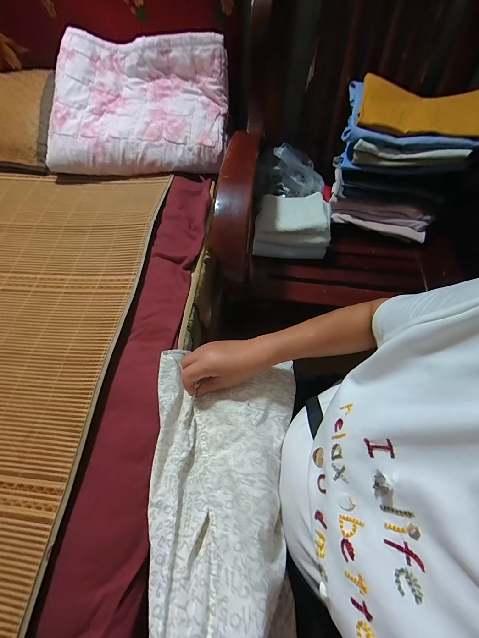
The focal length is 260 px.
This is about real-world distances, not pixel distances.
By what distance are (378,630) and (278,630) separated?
198mm

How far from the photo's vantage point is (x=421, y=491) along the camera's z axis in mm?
205

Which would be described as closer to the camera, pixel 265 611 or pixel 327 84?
pixel 265 611

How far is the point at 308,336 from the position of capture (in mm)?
416

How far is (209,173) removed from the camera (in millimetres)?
687

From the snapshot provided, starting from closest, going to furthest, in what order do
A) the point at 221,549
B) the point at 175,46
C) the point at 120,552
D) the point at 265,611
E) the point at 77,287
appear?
the point at 265,611
the point at 221,549
the point at 120,552
the point at 77,287
the point at 175,46

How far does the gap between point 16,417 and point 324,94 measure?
1003 millimetres

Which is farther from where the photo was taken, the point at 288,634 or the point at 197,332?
the point at 197,332

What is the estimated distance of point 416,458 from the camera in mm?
216

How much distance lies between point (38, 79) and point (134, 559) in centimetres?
116.4

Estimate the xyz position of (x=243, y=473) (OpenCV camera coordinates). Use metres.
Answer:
(0.006, 0.202, 0.340)

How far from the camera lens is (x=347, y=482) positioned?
0.25 metres

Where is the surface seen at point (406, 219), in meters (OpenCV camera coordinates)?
(0.461, -0.274, 0.717)

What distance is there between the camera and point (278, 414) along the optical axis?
1.415 ft

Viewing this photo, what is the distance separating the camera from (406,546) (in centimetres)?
20.5

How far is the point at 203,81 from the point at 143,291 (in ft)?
1.97

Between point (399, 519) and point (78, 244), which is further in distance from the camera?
point (78, 244)

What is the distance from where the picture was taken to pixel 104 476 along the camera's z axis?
0.37 m

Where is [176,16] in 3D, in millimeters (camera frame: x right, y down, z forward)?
(-155, -748, 643)

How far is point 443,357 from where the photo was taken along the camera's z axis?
0.23 m

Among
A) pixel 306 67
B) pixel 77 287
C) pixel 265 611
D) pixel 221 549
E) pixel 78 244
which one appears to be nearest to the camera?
pixel 265 611

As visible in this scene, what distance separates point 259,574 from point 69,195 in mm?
832

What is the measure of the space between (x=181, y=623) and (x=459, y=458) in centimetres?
32.3
